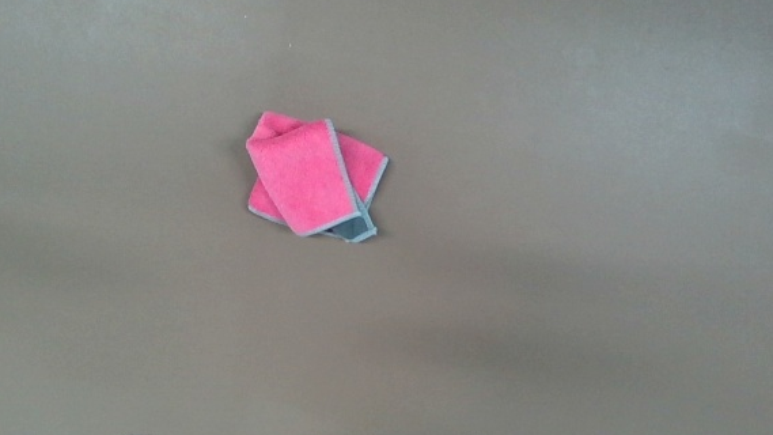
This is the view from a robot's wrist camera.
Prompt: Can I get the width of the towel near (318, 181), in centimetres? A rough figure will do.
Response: 12

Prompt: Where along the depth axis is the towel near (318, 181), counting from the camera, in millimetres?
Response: 511

